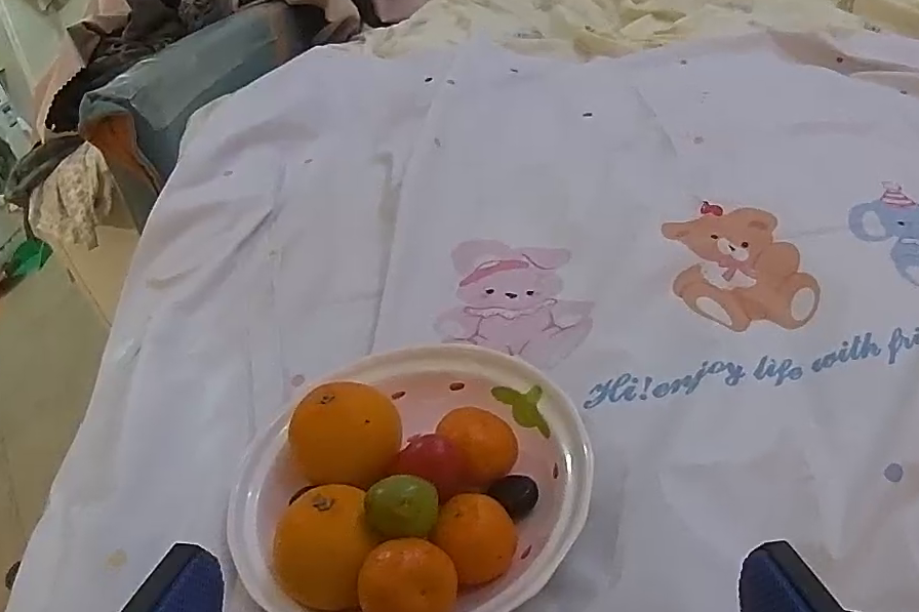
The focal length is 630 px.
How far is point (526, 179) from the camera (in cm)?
55.8
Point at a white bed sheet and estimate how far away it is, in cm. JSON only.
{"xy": [866, 508], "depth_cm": 26.2}
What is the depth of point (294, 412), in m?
0.340
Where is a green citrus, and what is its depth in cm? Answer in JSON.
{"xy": [401, 505], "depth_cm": 27.1}
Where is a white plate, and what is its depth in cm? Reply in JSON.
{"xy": [568, 498], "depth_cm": 30.1}
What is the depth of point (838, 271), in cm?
38.6
